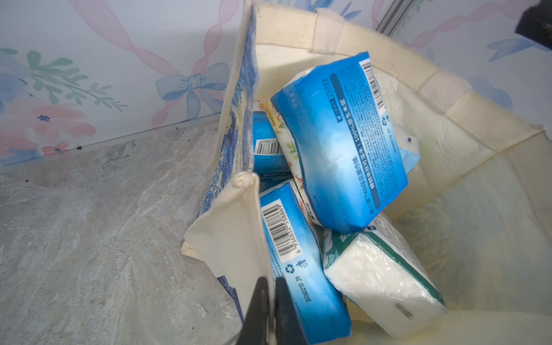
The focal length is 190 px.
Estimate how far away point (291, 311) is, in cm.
7.0
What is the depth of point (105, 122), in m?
0.355
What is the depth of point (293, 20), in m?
0.182
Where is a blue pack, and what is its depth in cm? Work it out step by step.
Pixel: (340, 145)
Opposite edges: (313, 69), (365, 227)
Size in pixels = √((365 - 313)² + (227 - 69)²) = 166 px
Real size ≈ 12.5 cm
Depth = focal length · real size / size in pixels = 190 · 12.5 / 166 = 14.3 cm
